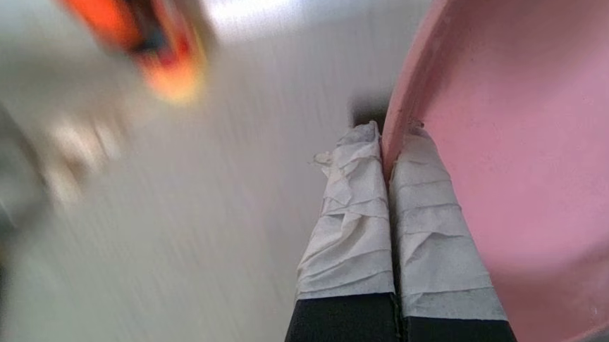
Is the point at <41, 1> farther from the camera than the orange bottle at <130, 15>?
Yes

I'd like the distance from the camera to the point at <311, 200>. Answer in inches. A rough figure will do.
I'd say 14 in.

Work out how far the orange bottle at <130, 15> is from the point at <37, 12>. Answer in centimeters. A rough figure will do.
It comes to 14 cm.

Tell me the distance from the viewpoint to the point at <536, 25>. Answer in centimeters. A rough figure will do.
Around 14 cm.

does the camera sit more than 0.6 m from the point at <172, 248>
No

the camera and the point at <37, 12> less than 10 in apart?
No

